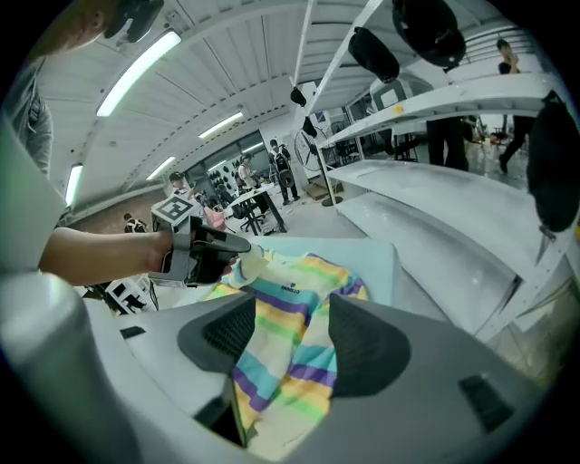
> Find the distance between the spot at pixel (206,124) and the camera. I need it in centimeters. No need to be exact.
271 cm.
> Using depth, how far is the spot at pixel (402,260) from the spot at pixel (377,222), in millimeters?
528 mm.
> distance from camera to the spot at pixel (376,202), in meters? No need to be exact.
1.51 m.
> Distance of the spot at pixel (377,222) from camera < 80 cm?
No.
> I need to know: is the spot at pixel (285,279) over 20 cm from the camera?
Yes.
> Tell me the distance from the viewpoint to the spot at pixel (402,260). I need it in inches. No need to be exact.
29 in.
